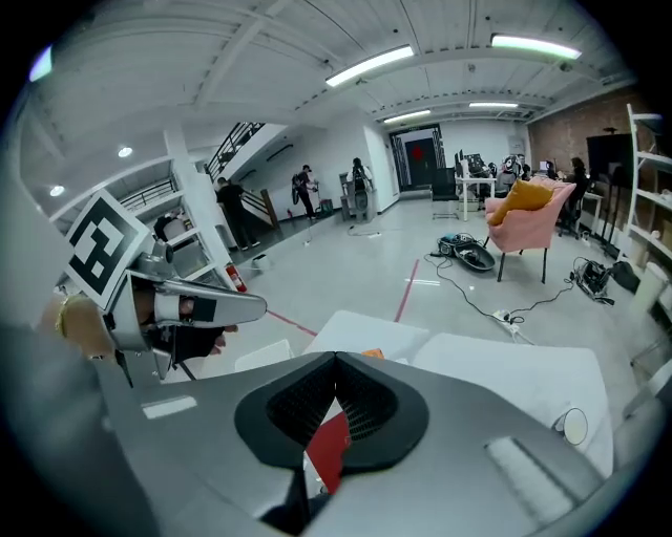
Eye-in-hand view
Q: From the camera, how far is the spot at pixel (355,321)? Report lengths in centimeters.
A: Depth: 57.3 cm.
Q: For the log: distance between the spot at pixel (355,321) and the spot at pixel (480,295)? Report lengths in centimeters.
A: ~110.1 cm
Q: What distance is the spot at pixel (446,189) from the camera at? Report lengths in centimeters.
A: Approximately 243.0 cm.
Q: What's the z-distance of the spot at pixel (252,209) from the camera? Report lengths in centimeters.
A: That's 491.5 cm.
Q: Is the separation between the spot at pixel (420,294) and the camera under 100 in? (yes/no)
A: Yes
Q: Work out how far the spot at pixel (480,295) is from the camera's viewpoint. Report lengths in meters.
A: Approximately 0.962 m.
